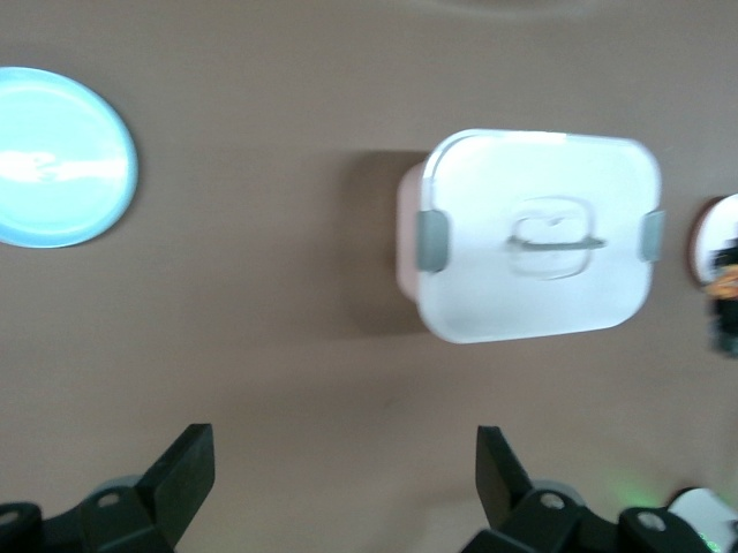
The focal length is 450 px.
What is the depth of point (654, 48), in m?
0.72
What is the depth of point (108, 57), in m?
0.49
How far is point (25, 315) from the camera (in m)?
0.51
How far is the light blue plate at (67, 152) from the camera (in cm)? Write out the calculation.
Actual span ≈ 17.7 cm
Edges: (68, 78), (68, 244)
Span in pixels = 244 - 78 = 166 px
Depth = focal length * actual span / span in pixels = 450 * 17.7 / 166 = 48.0 cm
